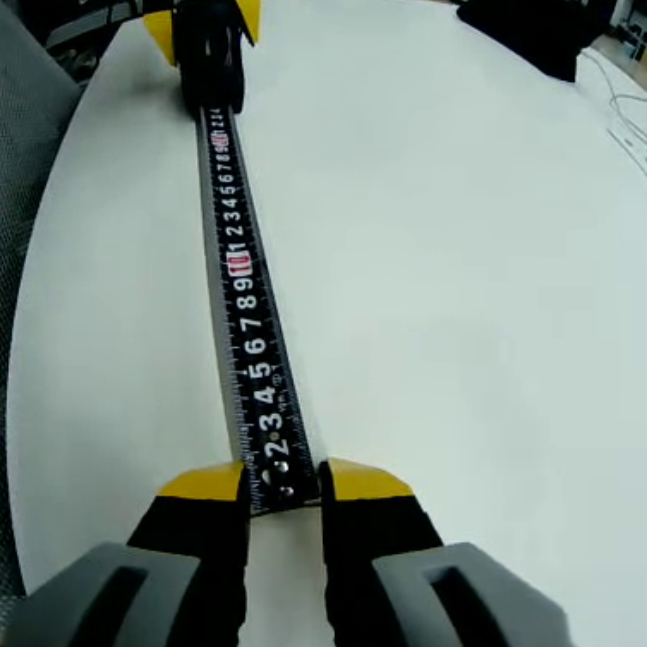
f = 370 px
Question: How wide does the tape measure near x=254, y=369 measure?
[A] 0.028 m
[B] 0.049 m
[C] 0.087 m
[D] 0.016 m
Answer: A

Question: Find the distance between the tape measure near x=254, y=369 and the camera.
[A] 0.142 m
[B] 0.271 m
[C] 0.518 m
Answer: A

